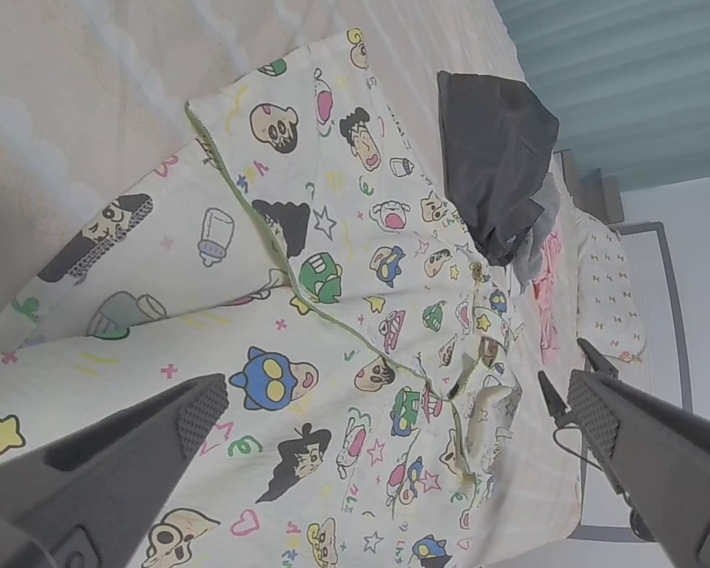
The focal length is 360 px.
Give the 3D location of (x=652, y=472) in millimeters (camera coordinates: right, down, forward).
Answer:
(57, 41, 56)

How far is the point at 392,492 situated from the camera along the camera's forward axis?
0.340 metres

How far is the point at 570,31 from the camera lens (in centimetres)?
112.4

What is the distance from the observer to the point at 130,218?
182mm

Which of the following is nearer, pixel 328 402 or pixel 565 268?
pixel 328 402

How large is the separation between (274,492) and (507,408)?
432mm

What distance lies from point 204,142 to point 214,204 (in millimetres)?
42

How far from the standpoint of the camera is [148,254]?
192mm

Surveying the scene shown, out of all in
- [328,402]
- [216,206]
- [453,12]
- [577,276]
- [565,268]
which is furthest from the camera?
[577,276]

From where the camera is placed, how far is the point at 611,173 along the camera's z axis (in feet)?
5.765

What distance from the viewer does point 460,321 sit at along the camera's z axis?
18.78 inches

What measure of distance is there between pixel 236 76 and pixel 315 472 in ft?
0.975

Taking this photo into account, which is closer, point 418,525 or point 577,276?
point 418,525

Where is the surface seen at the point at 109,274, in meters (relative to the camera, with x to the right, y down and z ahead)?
(-0.128, 0.000, 0.175)

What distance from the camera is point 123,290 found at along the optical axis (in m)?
0.181

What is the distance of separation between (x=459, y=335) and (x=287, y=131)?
1.124 ft

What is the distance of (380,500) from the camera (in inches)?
12.83

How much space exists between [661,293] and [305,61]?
1.841 meters

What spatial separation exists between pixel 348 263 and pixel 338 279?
0.065ft

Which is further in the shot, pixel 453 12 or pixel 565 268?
pixel 565 268

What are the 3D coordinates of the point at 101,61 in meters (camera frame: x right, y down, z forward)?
(-0.149, -0.116, 0.160)

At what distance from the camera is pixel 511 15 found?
45.50 inches

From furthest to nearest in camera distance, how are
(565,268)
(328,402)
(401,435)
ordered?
1. (565,268)
2. (401,435)
3. (328,402)
